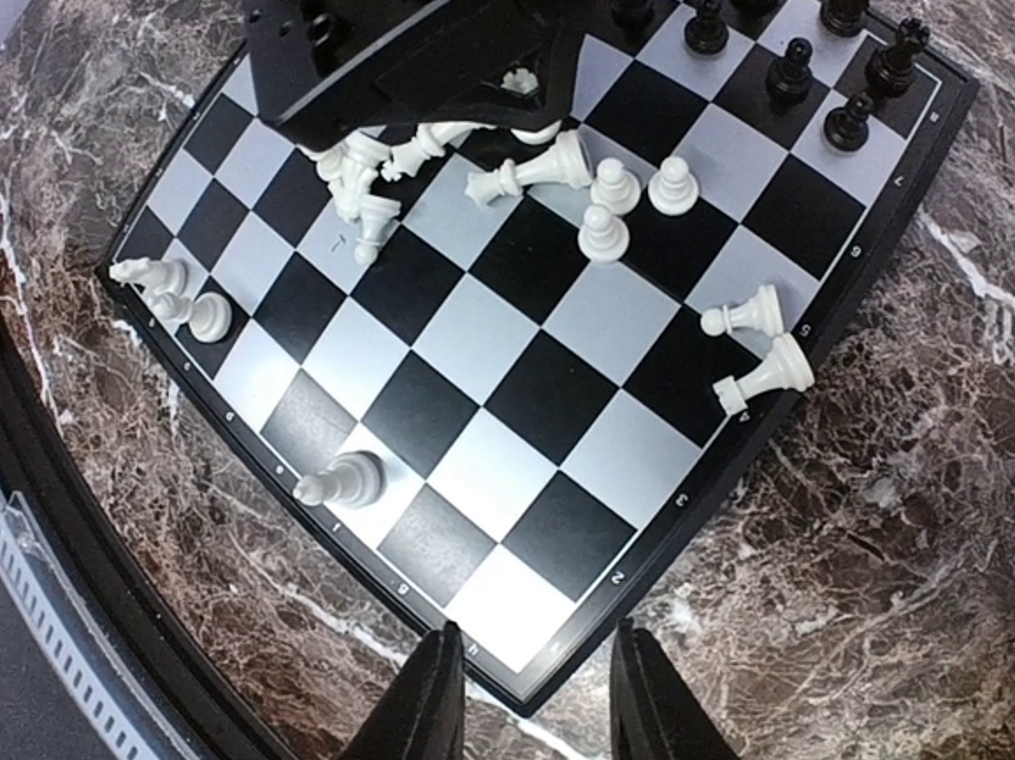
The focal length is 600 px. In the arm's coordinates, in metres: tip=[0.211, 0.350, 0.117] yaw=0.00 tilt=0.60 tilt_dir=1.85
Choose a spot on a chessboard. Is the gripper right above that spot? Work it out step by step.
Chessboard: at (525, 383)
Going straight down, the gripper lands at: (590, 551)
Gap right in the picture ≈ -0.020 m
Gap up in the picture ≈ 0.053 m
Picture right, in the arm's axes = (cos(yaw), sin(yaw)) = (cos(0.00), sin(0.00)) = (1.000, 0.000)
Picture up, in the arm's axes = (-sin(yaw), cos(yaw)) = (0.000, 1.000)
Move = gap right × picture right + gap up × picture up = -0.020 × (1.000, 0.000) + 0.053 × (0.000, 1.000) = (-0.020, 0.053) m
New position = tip + move = (0.211, 0.350) + (-0.020, 0.053) = (0.191, 0.403) m
Distance to move = √((-0.020)² + 0.053²) = 0.057 m
Lined up (within 0.02 m)? 0.057 ≥ 0.02, so no
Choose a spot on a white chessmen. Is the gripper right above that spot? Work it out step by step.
White chessmen: at (787, 371)
Going straight down, the gripper lands at: (590, 551)
Gap right in the picture ≈ 0.058 m
Gap up in the picture ≈ 0.054 m
Picture right, in the arm's axes = (cos(yaw), sin(yaw)) = (cos(0.00), sin(0.00)) = (1.000, 0.000)
Picture up, in the arm's axes = (-sin(yaw), cos(yaw)) = (0.000, 1.000)
Move = gap right × picture right + gap up × picture up = 0.058 × (1.000, 0.000) + 0.054 × (0.000, 1.000) = (0.058, 0.054) m
New position = tip + move = (0.211, 0.350) + (0.058, 0.054) = (0.269, 0.404) m
Distance to move = √(0.058² + 0.054²) = 0.079 m
Lined up (within 0.02 m)? 0.079 ≥ 0.02, so no
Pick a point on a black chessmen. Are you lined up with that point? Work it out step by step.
Black chessmen: at (845, 6)
Going straight down, the gripper lands at: (590, 551)
Gap right in the picture ≈ 0.096 m
Gap up in the picture ≈ 0.179 m
Picture right, in the arm's axes = (cos(yaw), sin(yaw)) = (cos(0.00), sin(0.00)) = (1.000, 0.000)
Picture up, in the arm's axes = (-sin(yaw), cos(yaw)) = (0.000, 1.000)
Move = gap right × picture right + gap up × picture up = 0.096 × (1.000, 0.000) + 0.179 × (0.000, 1.000) = (0.096, 0.179) m
New position = tip + move = (0.211, 0.350) + (0.096, 0.179) = (0.307, 0.529) m
Distance to move = √(0.096² + 0.179²) = 0.203 m
Lined up (within 0.02 m)? 0.203 ≥ 0.02, so no
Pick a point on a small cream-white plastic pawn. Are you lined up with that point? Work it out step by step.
Small cream-white plastic pawn: at (615, 190)
Going straight down, the gripper lands at: (590, 551)
Gap right in the picture ≈ 0.010 m
Gap up in the picture ≈ 0.109 m
Picture right, in the arm's axes = (cos(yaw), sin(yaw)) = (cos(0.00), sin(0.00)) = (1.000, 0.000)
Picture up, in the arm's axes = (-sin(yaw), cos(yaw)) = (0.000, 1.000)
Move = gap right × picture right + gap up × picture up = 0.010 × (1.000, 0.000) + 0.109 × (0.000, 1.000) = (0.010, 0.109) m
New position = tip + move = (0.211, 0.350) + (0.010, 0.109) = (0.221, 0.459) m
Distance to move = √(0.010² + 0.109²) = 0.109 m
Lined up (within 0.02 m)? 0.109 ≥ 0.02, so no
